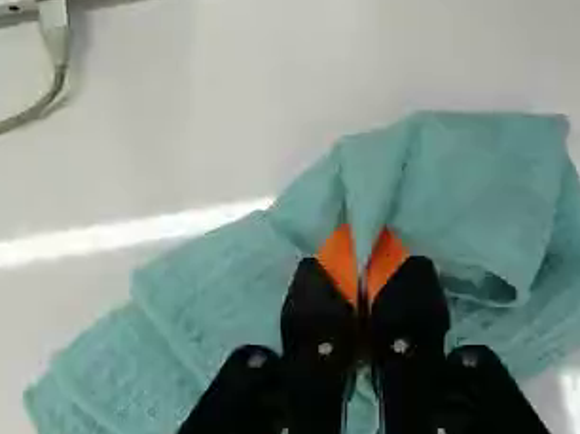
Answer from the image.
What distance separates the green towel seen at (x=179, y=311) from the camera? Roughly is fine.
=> 204 millimetres
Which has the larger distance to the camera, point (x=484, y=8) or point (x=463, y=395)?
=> point (x=484, y=8)
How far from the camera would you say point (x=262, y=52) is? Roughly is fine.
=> 233 millimetres
